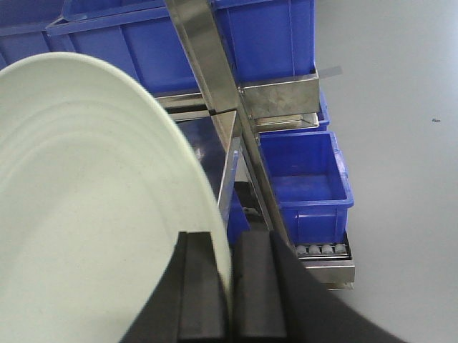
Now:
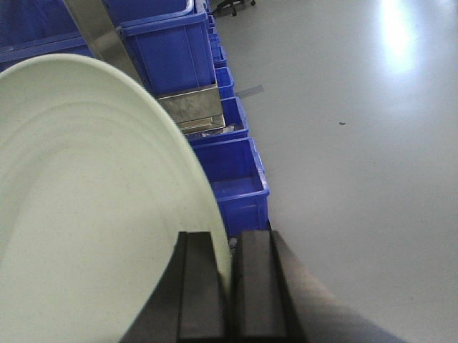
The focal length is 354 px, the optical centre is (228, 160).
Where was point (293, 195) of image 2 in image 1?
[371, 200]
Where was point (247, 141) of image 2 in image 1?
[328, 135]
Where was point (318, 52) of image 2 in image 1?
[415, 34]
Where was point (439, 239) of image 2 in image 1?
out of view
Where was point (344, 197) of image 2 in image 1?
[436, 213]
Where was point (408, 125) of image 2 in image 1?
out of view
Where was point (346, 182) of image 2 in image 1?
[439, 195]
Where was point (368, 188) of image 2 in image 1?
out of view
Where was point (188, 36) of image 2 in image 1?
[291, 11]
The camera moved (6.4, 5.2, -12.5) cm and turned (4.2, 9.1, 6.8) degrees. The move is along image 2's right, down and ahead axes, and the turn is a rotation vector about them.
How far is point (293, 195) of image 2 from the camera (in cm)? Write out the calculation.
Same point in image 1: (371, 200)
Lens distortion: small
Corrected for the turn = (371, 200) rotated by (-4.2, -9.1, -6.8) degrees = (315, 211)
Parallax in x = 315 - 293 = 22 px
Pixels from centre = 315 - 228 = 87 px
Depth = (focal length * move right - pixels from centre * move ahead) / parallax = (354 * 6.4 - 87 * (-12.5)) / 22 = (2265.6 - (-1087.5)) / 22 = 3353.1 / 22 = 152.4 cm
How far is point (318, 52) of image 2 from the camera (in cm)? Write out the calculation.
Same point in image 1: (415, 34)
Lens distortion: small
Corrected for the turn = (415, 34) rotated by (-4.2, -9.1, -6.8) degrees = (332, 53)
Parallax in x = 332 - 318 = 14 px
Pixels from centre = 332 - 228 = 104 px
Depth = (focal length * move right - pixels from centre * move ahead) / parallax = (354 * 6.4 - 104 * (-12.5)) / 14 = (2265.6 - (-1300)) / 14 = 3565.6 / 14 = 254.7 cm
